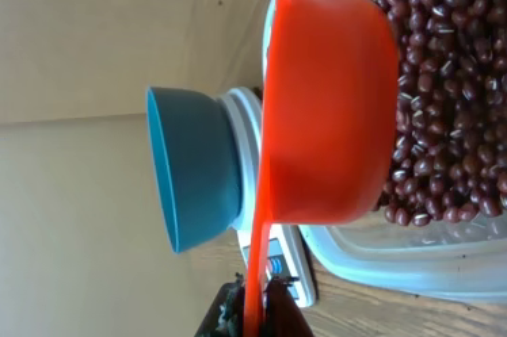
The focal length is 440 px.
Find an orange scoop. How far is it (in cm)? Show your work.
Location: (331, 56)
Endpoints: (259, 171), (382, 182)
Apparent size = √((382 − 259)² + (182 − 171)²) = 123 px
Actual size ≈ 2.9 cm
Depth = focal length × actual size ÷ apparent size = 440 × 2.9 ÷ 123 = 10.4 cm
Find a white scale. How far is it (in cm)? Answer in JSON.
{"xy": [286, 255], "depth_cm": 37.4}
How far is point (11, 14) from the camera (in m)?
0.622
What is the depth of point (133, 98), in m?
1.054
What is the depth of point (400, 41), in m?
0.168
